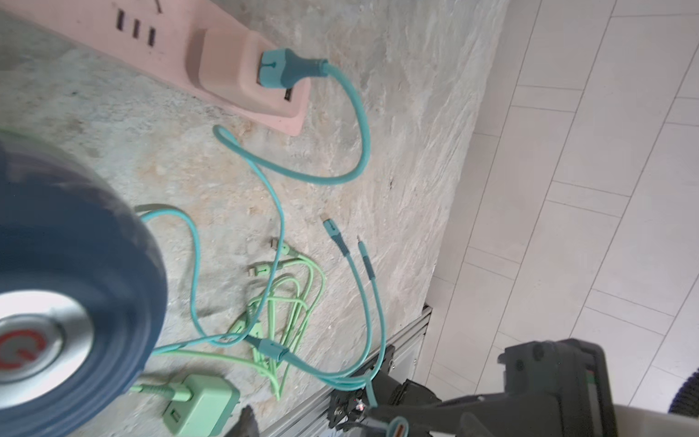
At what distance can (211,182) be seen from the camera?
0.741ft

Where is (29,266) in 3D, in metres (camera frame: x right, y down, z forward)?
(-0.074, 0.011, 0.073)

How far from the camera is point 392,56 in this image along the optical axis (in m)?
0.36

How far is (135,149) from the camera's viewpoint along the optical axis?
7.28 inches

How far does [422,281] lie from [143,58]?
0.61 m

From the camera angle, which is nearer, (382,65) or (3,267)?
(3,267)

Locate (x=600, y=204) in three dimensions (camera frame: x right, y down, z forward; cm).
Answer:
(48.2, -2.4, 57.9)

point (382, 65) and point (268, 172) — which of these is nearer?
point (268, 172)

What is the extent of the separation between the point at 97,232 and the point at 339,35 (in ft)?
0.86

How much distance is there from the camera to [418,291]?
2.180 feet

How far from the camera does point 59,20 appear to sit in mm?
131

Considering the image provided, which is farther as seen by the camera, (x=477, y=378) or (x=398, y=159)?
(x=477, y=378)

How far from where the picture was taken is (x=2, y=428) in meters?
0.07

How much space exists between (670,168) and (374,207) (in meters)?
0.54

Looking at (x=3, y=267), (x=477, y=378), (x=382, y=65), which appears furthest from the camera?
(x=477, y=378)

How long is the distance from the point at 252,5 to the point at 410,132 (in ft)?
0.87

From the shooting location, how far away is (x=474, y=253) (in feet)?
2.34

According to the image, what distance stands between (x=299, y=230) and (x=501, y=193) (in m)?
0.54

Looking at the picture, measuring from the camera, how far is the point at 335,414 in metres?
0.46

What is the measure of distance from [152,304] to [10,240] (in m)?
0.04

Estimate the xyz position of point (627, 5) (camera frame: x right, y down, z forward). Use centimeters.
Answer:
(48.1, -34.2, 55.3)

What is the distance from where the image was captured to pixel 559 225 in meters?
0.62

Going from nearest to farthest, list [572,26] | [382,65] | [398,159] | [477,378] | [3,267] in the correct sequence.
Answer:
1. [3,267]
2. [382,65]
3. [398,159]
4. [572,26]
5. [477,378]
